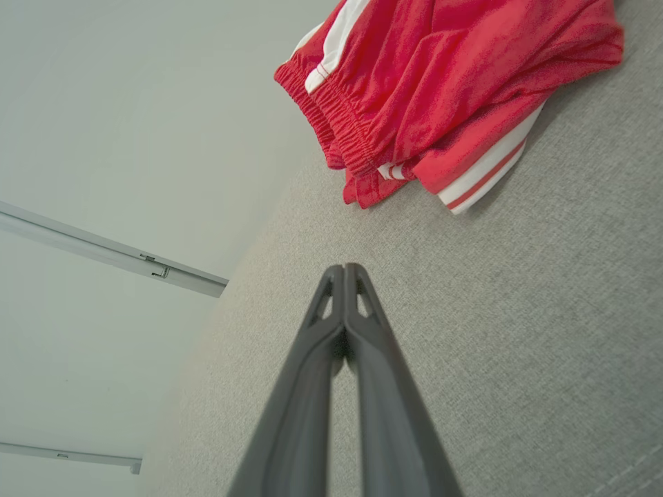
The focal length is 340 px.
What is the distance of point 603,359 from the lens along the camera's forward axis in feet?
0.390

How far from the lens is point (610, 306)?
4.72 inches

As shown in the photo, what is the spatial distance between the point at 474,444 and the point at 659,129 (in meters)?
0.144

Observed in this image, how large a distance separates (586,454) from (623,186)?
99 mm

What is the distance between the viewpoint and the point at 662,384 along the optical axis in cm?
10.6

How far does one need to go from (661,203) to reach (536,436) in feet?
0.317

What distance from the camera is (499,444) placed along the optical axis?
0.450 ft

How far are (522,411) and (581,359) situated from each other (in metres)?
0.031

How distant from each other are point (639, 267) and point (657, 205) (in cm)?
2.3

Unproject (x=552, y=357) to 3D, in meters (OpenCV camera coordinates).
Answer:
(0.085, 0.042, 0.130)

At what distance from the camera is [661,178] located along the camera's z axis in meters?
0.116

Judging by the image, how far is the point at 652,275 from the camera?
4.43 inches

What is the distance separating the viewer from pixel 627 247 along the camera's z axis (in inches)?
4.69

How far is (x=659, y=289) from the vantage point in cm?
11.1

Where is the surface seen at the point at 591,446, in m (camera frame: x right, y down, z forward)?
(0.091, 0.070, 0.116)

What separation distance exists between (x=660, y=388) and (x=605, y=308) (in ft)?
0.096

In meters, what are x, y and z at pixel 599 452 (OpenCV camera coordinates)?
(0.093, 0.071, 0.114)

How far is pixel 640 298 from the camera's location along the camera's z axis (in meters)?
0.114
